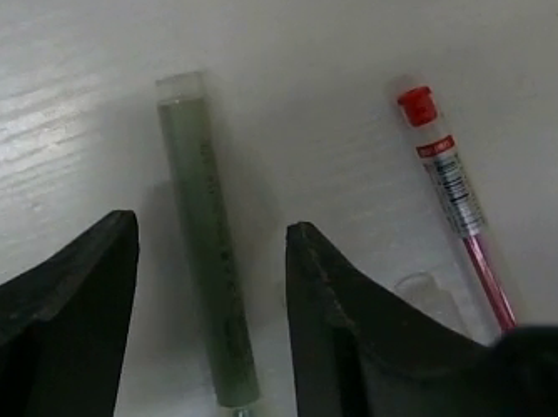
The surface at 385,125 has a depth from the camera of 163 mm.
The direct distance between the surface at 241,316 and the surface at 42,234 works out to 52 mm.
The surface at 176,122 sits 153 mm from the camera.
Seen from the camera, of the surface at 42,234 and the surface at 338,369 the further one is the surface at 42,234.
